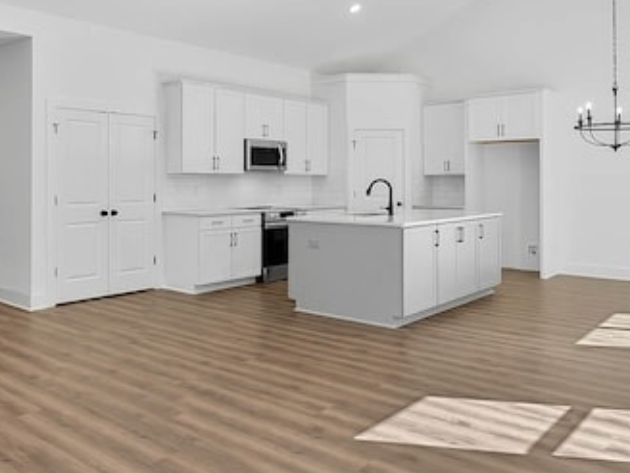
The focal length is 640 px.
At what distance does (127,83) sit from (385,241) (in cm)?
347

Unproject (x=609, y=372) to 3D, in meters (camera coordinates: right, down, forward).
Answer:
(1.88, 0.85, 4.34)

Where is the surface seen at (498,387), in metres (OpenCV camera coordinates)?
(1.08, 0.88, 3.99)

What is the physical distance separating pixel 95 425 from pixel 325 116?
260 inches

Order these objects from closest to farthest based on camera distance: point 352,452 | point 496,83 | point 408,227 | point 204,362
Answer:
point 352,452
point 204,362
point 408,227
point 496,83

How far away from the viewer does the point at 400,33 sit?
893cm

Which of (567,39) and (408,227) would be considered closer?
(408,227)

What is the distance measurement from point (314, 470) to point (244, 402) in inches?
34.9

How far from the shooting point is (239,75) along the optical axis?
8226mm

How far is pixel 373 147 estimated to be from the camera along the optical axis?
29.7 ft

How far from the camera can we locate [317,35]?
8.27 m

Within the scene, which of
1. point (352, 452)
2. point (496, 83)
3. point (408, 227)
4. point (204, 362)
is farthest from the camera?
point (496, 83)

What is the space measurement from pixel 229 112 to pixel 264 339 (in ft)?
11.7

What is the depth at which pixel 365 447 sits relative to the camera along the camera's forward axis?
3.08m

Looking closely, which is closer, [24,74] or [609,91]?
[24,74]

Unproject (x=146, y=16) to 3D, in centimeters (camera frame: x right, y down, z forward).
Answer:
(-181, -237, 654)

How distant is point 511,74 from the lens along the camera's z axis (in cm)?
861

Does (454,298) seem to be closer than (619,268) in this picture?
Yes

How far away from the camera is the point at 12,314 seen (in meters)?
5.90

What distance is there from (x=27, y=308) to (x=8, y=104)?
2.09 m

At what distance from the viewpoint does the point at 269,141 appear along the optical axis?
822 centimetres

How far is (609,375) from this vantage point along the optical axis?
4254 millimetres

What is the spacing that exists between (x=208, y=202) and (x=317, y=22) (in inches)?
105
